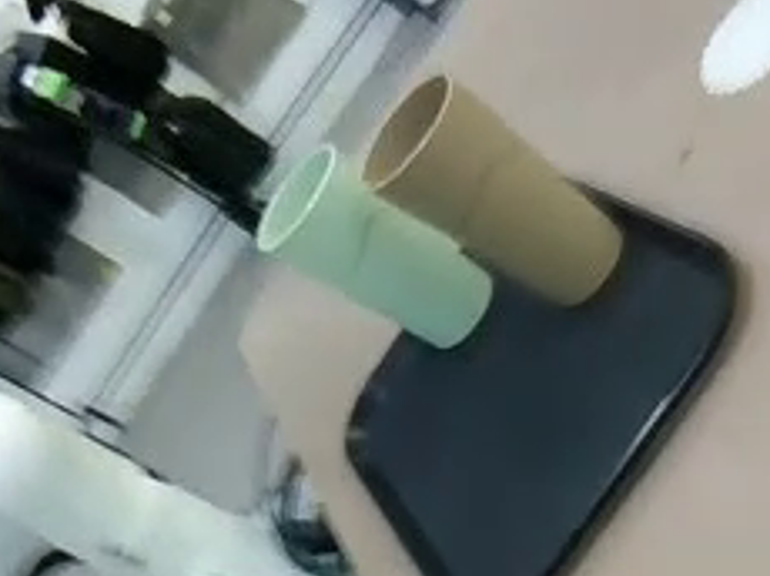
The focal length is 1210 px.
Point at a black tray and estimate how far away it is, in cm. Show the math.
Pixel: (500, 443)
Opposite edges: (409, 554), (658, 217)
Span in pixels = √((658 - 409)² + (554 - 217)²) = 419 px
True span ≈ 26.4 cm
Distance from the camera = focal length · true span / span in pixels = 1210 · 26.4 / 419 = 76.2 cm
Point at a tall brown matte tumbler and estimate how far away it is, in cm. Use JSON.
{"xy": [446, 159], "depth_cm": 68.6}
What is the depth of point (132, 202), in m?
4.41
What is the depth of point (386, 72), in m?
4.34
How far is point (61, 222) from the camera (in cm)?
406.1
